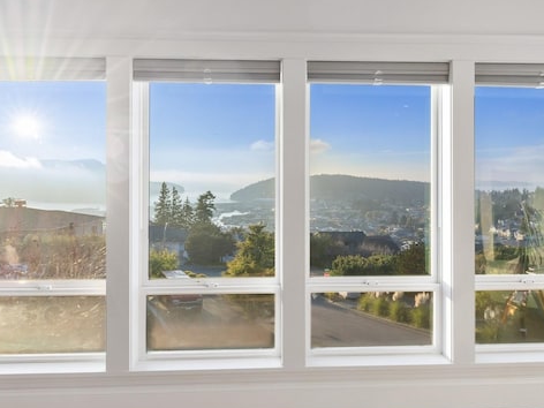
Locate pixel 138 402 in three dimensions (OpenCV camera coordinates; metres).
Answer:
(-0.77, 1.15, 3.07)

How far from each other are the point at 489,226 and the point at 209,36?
2087mm

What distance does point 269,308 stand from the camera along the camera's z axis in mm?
3248

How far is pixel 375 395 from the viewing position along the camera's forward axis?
10.1ft

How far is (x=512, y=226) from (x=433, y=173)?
0.61 meters

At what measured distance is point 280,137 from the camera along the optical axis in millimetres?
3169

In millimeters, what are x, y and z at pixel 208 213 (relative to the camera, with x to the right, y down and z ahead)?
(-396, 60, 3240)

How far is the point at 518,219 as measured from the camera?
127 inches

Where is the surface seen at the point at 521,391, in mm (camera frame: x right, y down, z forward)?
(1502, 1126, 3077)

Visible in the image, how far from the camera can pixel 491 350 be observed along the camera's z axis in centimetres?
323

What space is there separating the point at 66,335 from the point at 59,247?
0.55 meters

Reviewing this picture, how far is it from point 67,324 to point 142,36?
5.90 ft

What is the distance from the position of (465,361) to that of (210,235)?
172 cm

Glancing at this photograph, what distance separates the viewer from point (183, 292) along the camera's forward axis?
322cm

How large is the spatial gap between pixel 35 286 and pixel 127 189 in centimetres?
86

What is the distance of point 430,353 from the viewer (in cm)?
324

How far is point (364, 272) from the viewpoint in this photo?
3.25 meters

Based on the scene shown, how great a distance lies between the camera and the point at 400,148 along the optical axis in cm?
322
